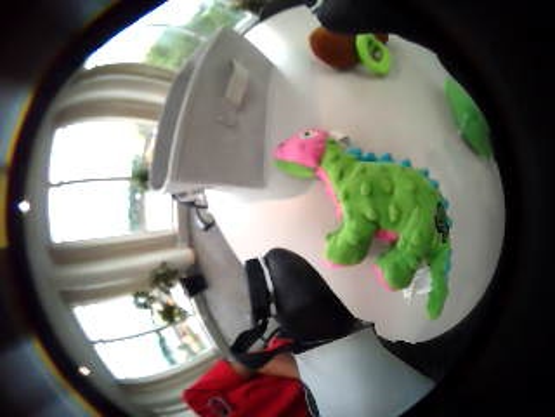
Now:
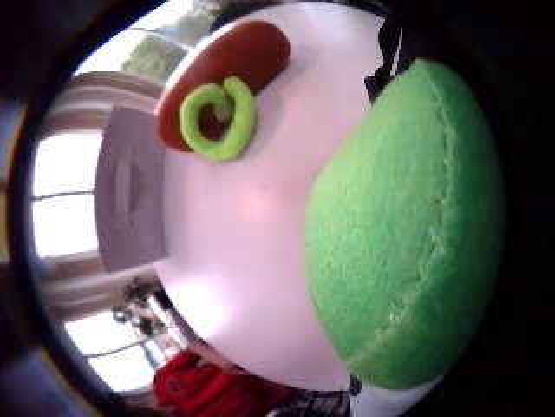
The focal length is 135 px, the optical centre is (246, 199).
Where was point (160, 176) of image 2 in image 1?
[265, 94]
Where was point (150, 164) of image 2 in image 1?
[257, 78]
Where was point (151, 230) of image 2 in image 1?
[256, 145]
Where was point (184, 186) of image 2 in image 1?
[320, 87]
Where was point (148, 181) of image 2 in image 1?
[256, 92]
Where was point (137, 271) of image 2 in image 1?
[167, 257]
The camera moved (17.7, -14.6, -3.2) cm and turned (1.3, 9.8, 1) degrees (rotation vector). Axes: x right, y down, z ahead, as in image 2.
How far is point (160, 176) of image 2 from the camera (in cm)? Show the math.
Same point in image 1: (265, 94)
Lens distortion: too large to triangulate
Depth by eye ≈ 25.1 cm
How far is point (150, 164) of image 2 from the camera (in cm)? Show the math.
Same point in image 1: (257, 78)
Lens distortion: too large to triangulate
Depth by eye ≈ 22.9 cm
